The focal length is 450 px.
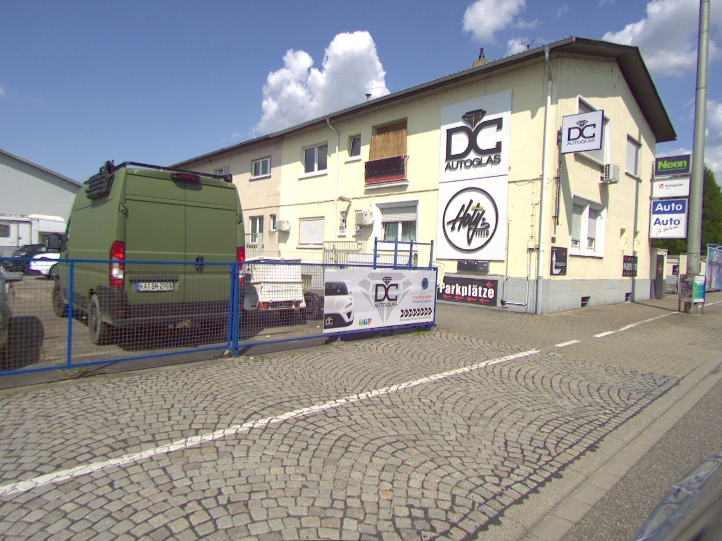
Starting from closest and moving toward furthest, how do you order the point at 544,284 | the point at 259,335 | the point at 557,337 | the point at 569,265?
the point at 259,335 < the point at 557,337 < the point at 544,284 < the point at 569,265

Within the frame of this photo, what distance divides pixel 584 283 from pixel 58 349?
567 inches

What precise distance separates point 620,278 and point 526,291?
5827 millimetres

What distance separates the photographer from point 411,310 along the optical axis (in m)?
8.76

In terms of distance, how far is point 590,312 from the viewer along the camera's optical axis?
44.9ft

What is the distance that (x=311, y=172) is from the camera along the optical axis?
20774 millimetres

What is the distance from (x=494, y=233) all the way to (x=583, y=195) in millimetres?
3075

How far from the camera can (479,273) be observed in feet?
48.1

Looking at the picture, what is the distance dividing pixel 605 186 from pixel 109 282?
16.0 m

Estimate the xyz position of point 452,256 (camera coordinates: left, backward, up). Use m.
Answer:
(-3.06, -15.31, 0.44)

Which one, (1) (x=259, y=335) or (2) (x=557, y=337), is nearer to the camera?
(1) (x=259, y=335)

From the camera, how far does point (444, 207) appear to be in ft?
50.9

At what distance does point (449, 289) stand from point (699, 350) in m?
7.25

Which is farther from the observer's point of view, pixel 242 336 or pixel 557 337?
pixel 557 337

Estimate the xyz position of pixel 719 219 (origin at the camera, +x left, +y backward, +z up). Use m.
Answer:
(-40.79, -54.33, 5.63)

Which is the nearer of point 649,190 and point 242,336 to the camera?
point 242,336

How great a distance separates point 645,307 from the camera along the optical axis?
16.4 metres

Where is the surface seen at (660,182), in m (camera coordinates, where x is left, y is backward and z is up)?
(-12.99, -20.49, 3.68)

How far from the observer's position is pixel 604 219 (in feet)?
53.6

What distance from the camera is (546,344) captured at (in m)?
8.50

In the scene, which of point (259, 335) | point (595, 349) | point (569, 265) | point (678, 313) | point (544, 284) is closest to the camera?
point (259, 335)

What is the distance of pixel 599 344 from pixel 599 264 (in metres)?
7.97

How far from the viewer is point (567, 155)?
13.6 m
